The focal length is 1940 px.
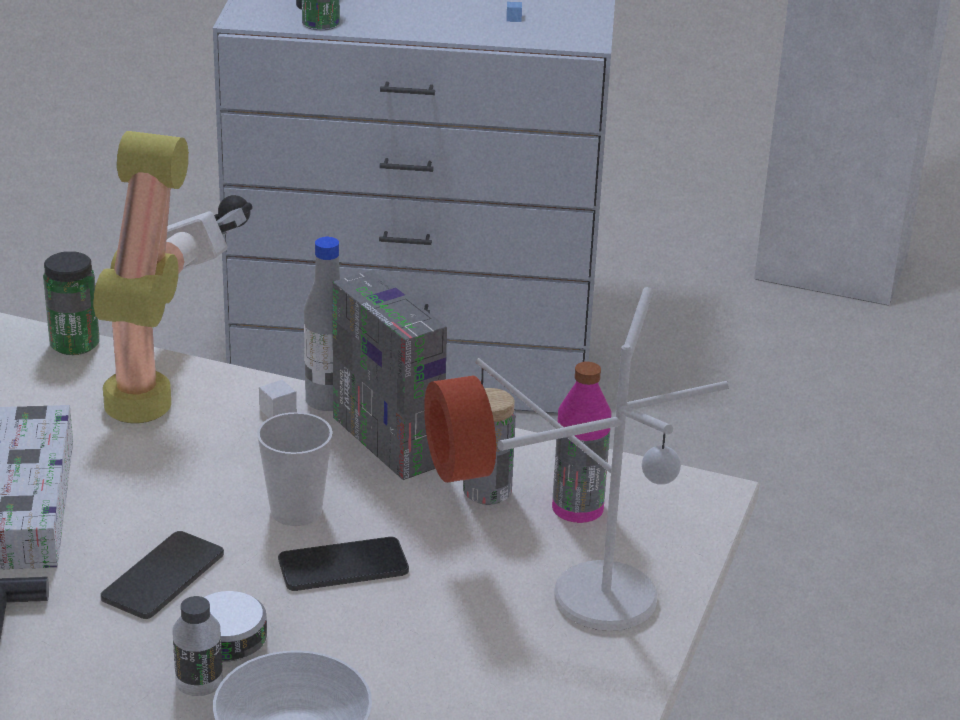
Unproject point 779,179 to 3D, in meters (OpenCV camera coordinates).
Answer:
(0.705, -0.425, 4.563)

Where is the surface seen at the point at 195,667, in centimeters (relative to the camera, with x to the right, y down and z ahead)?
(-29.5, 31.9, 201.1)

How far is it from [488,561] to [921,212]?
3.100 meters

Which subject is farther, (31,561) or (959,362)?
(959,362)

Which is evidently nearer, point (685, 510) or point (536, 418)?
point (685, 510)

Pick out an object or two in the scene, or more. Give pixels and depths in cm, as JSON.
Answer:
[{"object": "bottle", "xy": [197, 648], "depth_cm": 199.8}, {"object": "phone", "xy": [162, 574], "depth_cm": 219.1}]

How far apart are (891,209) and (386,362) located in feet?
8.038

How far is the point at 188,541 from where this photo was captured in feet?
7.367

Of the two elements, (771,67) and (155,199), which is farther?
(771,67)

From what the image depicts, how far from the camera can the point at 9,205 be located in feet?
16.150

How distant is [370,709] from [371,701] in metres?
0.012

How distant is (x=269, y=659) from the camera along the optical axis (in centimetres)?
202.0

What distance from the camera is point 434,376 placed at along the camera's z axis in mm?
2328

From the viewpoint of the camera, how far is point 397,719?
201.1cm

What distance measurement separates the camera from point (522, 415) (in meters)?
4.167

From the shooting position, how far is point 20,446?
2.316 meters

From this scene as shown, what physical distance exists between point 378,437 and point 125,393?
335 millimetres

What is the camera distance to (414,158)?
388.0 centimetres
